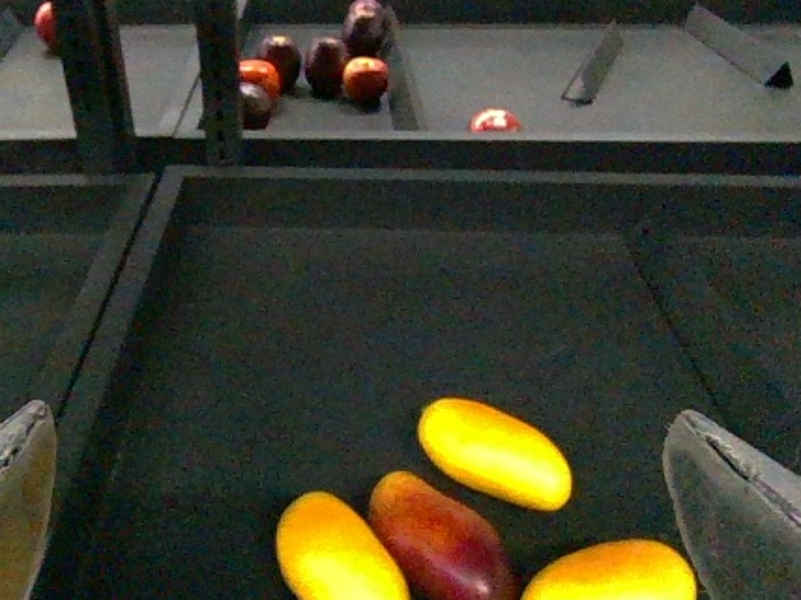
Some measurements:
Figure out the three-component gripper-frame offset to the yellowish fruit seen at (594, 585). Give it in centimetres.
Approximately 17.6 cm to the right, 33.5 cm down and 22.6 cm forward.
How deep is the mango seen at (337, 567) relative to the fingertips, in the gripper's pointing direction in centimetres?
The mango seen at (337, 567) is 24.6 cm ahead.
